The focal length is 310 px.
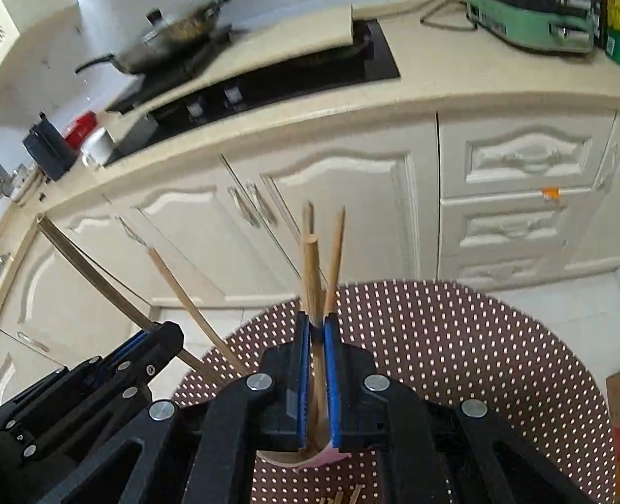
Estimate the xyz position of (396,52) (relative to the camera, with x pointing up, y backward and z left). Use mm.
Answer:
(408, -529, -177)

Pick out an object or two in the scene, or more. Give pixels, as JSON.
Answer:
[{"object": "wooden chopstick", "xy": [313, 279]}]

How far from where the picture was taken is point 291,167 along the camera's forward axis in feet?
1.882

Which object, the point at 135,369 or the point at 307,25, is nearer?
the point at 135,369

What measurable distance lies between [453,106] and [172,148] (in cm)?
52.9

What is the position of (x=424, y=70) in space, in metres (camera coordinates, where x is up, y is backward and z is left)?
(0.316, -0.457, -0.200)

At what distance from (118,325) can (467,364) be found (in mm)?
1257

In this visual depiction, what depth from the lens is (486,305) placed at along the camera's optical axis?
0.302 m

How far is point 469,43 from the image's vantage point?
19.25 inches

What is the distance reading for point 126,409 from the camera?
7.8 centimetres

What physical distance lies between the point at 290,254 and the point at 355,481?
627mm

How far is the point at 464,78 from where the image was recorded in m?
0.414

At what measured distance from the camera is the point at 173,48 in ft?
1.816

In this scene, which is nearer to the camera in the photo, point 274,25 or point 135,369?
point 135,369

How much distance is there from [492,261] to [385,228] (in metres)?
0.355

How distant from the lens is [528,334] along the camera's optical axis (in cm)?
26.5

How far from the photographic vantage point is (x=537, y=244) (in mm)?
679

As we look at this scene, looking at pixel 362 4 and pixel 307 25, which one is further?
pixel 362 4
